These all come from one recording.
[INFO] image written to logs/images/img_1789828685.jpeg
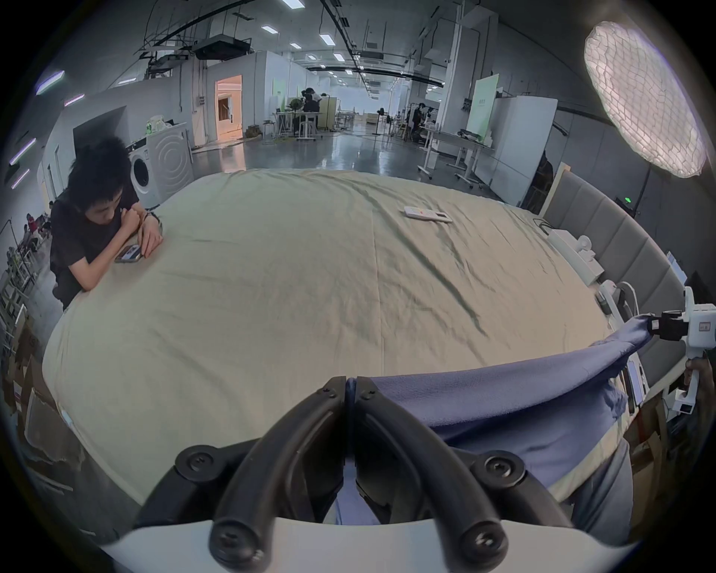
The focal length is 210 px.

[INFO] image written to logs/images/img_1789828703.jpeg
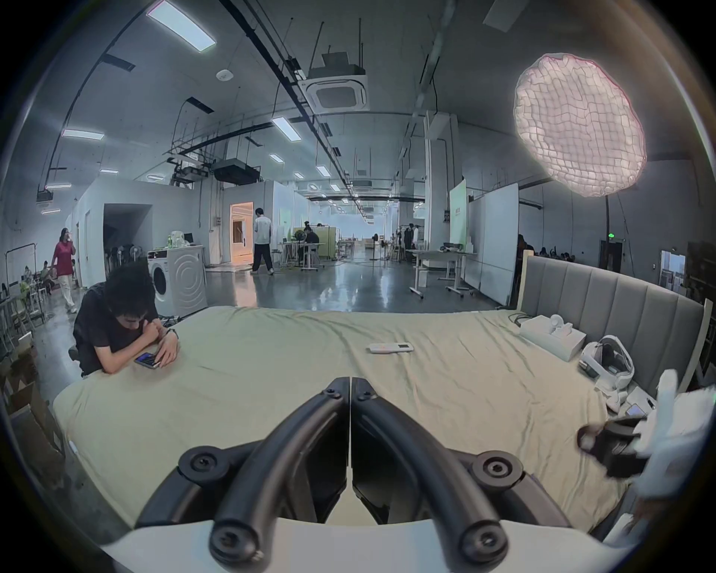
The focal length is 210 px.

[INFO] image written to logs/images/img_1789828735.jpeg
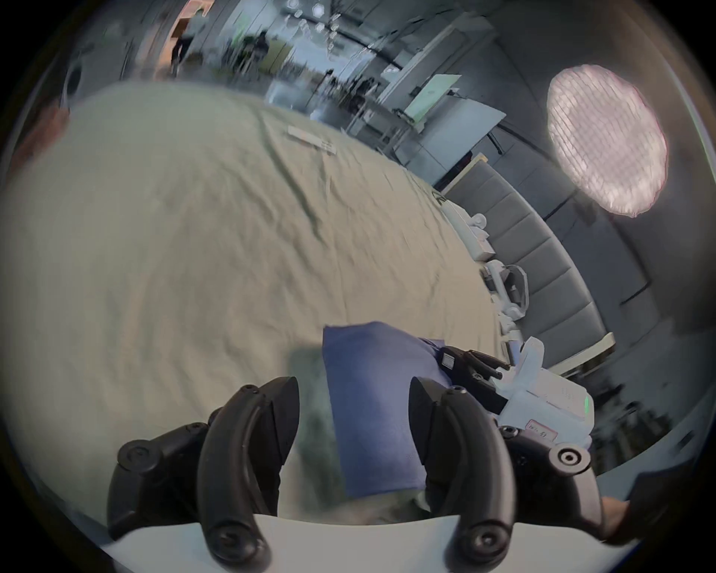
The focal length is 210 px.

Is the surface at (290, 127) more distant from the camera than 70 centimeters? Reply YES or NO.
NO
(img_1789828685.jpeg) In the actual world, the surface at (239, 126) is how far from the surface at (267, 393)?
783.9 centimeters
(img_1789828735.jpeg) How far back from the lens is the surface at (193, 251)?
16.5 centimeters
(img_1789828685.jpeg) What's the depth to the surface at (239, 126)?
474.7 centimeters
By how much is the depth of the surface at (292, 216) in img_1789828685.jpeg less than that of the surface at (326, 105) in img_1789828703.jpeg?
221.7 centimeters
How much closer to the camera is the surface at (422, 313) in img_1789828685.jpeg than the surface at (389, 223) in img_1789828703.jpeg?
664.0 centimeters
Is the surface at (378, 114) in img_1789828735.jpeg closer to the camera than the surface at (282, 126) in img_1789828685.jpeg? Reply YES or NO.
YES
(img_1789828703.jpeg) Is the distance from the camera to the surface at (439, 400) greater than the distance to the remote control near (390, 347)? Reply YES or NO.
NO
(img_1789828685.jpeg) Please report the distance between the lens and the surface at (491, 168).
286.5 centimeters
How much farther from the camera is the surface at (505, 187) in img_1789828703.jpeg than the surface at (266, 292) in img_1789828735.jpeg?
220.7 centimeters
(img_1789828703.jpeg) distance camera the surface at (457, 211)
394.9 centimeters
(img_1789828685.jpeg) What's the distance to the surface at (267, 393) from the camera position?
22.2 centimeters
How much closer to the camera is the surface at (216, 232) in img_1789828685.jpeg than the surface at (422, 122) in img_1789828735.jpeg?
245.5 centimeters
